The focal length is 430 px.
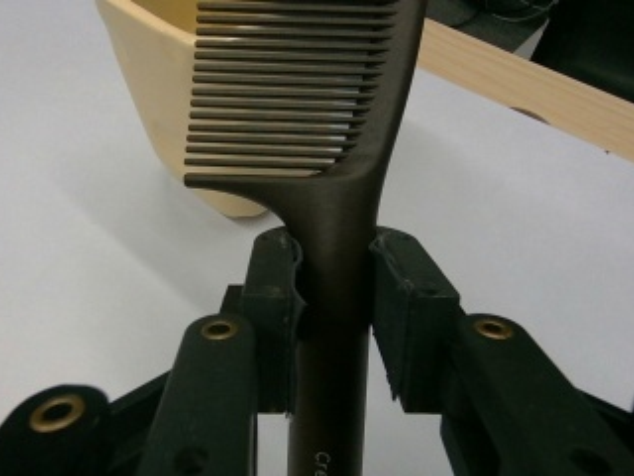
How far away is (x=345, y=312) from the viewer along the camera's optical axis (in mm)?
83

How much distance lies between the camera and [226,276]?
0.717 feet

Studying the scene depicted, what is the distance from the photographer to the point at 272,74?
0.077m

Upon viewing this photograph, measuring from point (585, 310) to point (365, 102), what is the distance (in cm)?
19.1

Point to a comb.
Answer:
[314,110]

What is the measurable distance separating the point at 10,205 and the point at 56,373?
0.112 m

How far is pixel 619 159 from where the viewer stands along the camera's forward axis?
267 mm

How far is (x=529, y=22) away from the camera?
150.6cm

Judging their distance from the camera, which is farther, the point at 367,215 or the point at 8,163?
the point at 8,163

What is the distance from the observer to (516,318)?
0.210 metres

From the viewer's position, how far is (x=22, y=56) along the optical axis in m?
0.317

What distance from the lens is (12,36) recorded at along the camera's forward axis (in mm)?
331

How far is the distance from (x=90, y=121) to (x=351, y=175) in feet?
0.863

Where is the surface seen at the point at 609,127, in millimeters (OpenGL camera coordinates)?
(211, 80, -320)

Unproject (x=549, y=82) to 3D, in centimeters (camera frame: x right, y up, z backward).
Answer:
(18.3, 12.3, -34.6)

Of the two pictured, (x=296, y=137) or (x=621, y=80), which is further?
(x=621, y=80)

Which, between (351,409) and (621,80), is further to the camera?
(621,80)
